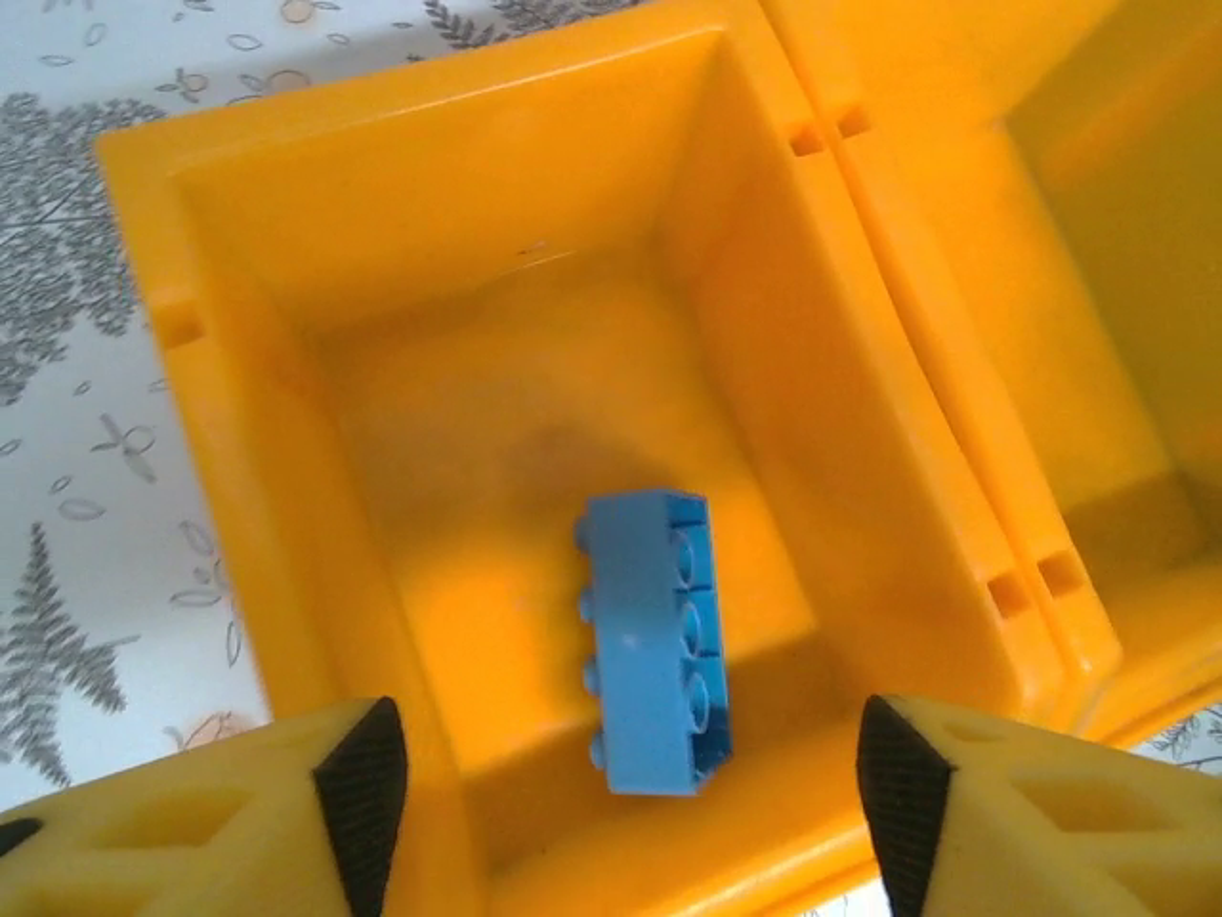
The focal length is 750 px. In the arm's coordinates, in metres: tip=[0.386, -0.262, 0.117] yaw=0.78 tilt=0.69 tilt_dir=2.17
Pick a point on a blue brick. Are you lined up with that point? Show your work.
Blue brick: at (653, 640)
Where the gripper would land if it went straight down: (580, 686)
Offset right in the image ≈ 0.014 m
Offset up in the image ≈ 0.010 m
Image right, in the arm's axes = (cos(yaw), sin(yaw)) = (cos(0.78), sin(0.78)) = (0.711, 0.703)
Image up, in the arm's axes = (-sin(yaw), cos(yaw)) = (-0.703, 0.711)
Move = offset right · image right + offset up · image up = 0.014 · (0.711, 0.703) + 0.010 · (-0.703, 0.711) = (0.003, 0.017) m
Goal = tip + move = (0.386, -0.262) + (0.003, 0.017) = (0.389, -0.245) m
Distance to move = √(0.003² + 0.017²) = 0.017 m
Lined up (within 0.02 m)? 0.017 < 0.02, so yes
